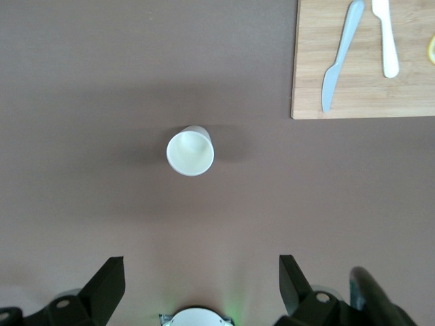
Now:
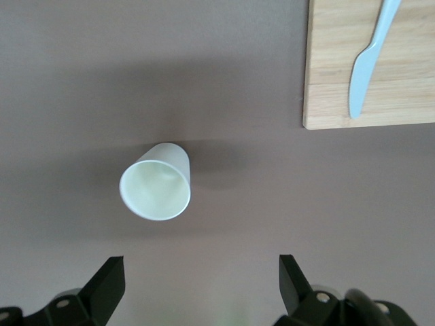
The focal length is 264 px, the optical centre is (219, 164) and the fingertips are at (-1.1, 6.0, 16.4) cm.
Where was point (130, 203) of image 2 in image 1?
[172, 162]
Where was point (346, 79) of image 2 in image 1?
[319, 85]
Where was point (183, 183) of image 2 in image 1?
[209, 149]
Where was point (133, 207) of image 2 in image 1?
[174, 165]
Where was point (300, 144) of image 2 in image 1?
[289, 130]
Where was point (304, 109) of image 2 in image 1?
[292, 104]
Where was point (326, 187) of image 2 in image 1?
[307, 164]
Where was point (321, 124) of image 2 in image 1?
[303, 115]
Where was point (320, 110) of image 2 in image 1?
[302, 105]
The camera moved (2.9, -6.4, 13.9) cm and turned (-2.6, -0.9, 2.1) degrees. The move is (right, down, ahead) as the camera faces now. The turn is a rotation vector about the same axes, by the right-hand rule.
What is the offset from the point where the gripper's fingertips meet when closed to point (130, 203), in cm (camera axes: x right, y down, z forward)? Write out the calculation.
Match in image 1: (172, 162)
Lens distortion: small
With the camera's turn undone = (172, 162) rotated by (2.6, 0.9, -2.1) degrees = (176, 152)
Disparity in y = 152 − 203 = -51 px
Pixels from centre = 152 − 164 = -12 px
Depth = (focal length × move down − pixels from centre × move ahead) ÷ disparity = (264 × (-6.4) − (-12) × 13.9) ÷ (-51) = (-1689.6 − (-166.8)) ÷ (-51) = -1522.8 ÷ (-51) = 29.9 cm
Right of the camera = (x − centre x) × depth ÷ focal length = (130 − 219) × 29.9 ÷ 264 = -10.1 cm
Down from the camera = (y − centre y) × depth ÷ focal length = (203 − 164) × 29.9 ÷ 264 = 4.4 cm
From the fingertips = (right, down, depth) − fingertips = (-10.1, 4.4, 29.9) − (-1.1, 6.0, 16.4) = (-9.0, -1.6, 13.5) cm
Between the fingers? no
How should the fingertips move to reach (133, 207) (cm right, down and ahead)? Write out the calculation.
Match in image 1: (174, 165)
Lens distortion: small
With the camera's turn undone = (174, 165) rotated by (2.6, 0.9, -2.1) degrees = (178, 155)
Disparity in y = 155 − 207 = -52 px
Pixels from centre = 155 − 164 = -9 px
Depth = (focal length × move down − pixels from centre × move ahead) ÷ disparity = (264 × (-6.4) − (-9) × 13.9) ÷ (-52) = (-1689.6 − (-125.1)) ÷ (-52) = -1564.5 ÷ (-52) = 30.1 cm
Right of the camera = (x − centre x) × depth ÷ focal length = (133 − 219) × 30.1 ÷ 264 = -9.8 cm
Down from the camera = (y − centre y) × depth ÷ focal length = (207 − 164) × 30.1 ÷ 264 = 4.9 cm
From the fingertips = (right, down, depth) − fingertips = (-9.8, 4.9, 30.1) − (-1.1, 6.0, 16.4) = (-8.7, -1.1, 13.7) cm
Between the fingers? no
